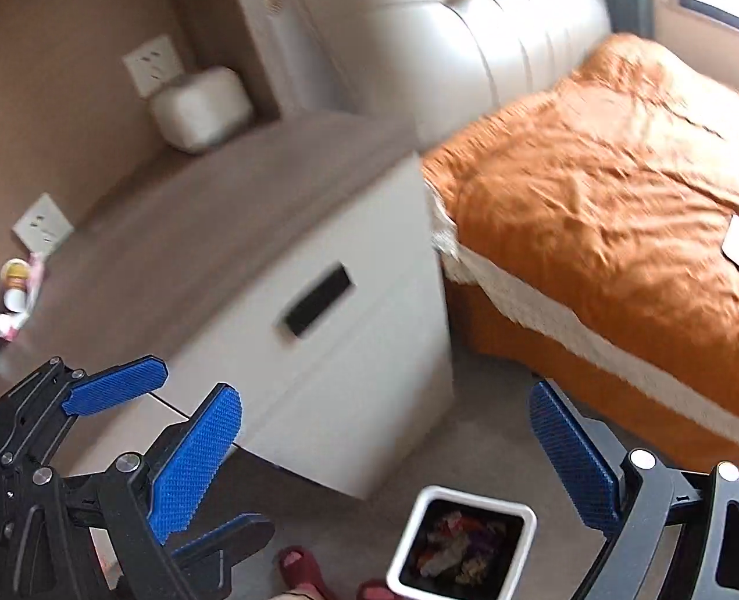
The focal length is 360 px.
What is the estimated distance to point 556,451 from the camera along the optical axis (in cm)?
8.4

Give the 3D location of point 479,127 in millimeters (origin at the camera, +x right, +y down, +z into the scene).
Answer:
(222, -352, 643)

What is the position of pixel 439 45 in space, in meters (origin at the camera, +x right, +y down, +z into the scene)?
(0.125, -0.473, 0.531)

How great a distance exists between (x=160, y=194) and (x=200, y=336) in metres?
0.24

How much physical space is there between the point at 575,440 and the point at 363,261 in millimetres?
288

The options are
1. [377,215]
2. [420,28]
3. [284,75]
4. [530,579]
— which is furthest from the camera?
[530,579]

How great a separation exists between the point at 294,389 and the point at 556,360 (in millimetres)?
549

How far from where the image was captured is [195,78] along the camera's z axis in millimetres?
365

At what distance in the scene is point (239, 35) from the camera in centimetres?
32.2

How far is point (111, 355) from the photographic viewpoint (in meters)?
0.22

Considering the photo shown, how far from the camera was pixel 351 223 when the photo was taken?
0.31 meters

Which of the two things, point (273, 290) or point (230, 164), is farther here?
point (230, 164)

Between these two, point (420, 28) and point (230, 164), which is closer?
point (230, 164)

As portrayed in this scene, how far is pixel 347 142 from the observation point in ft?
1.03

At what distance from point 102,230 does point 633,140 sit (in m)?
1.08

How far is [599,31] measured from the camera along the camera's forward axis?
38.24 inches

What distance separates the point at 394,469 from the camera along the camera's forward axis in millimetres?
769

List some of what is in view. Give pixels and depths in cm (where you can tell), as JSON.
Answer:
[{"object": "white square trash bin", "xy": [403, 548], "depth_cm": 48.8}, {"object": "white bedside cabinet", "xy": [328, 348], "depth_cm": 37.1}, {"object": "small cup", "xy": [17, 279]}]
